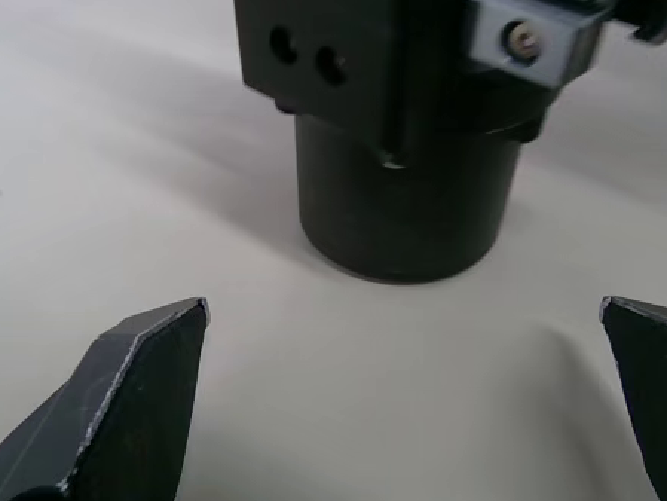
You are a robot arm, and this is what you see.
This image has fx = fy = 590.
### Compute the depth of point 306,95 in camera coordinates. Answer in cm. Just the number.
9

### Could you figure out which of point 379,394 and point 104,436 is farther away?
point 379,394

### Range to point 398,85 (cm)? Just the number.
8

